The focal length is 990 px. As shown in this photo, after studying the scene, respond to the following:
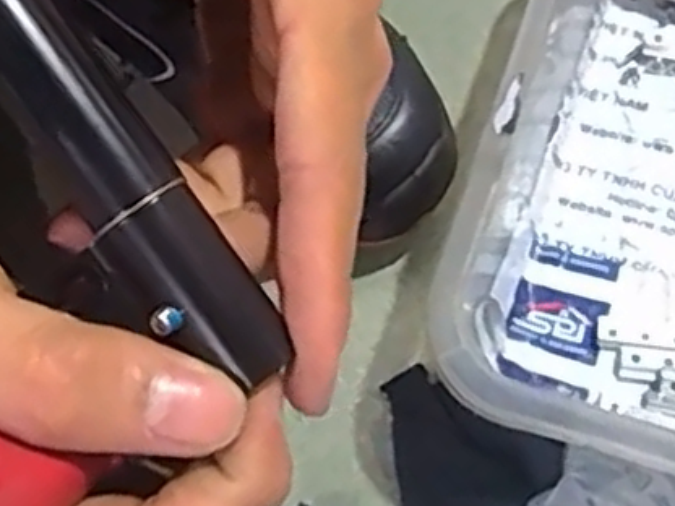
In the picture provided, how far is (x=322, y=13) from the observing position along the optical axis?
0.206 m

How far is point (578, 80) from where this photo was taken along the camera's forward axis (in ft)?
1.542

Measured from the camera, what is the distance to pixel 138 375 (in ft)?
0.607

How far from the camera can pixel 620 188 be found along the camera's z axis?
447mm

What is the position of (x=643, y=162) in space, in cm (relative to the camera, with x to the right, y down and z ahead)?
(14.5, -4.3, 45.0)

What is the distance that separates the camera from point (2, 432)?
7.22 inches

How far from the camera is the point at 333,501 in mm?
417

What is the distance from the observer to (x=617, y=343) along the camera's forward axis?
0.415 meters

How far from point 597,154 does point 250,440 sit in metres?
0.309

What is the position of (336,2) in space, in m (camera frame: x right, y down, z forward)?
(0.001, -0.053, 0.208)

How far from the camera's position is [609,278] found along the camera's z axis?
431 millimetres

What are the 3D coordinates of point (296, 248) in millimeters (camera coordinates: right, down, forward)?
(-7, -1, 203)

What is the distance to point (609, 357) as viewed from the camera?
0.416 metres
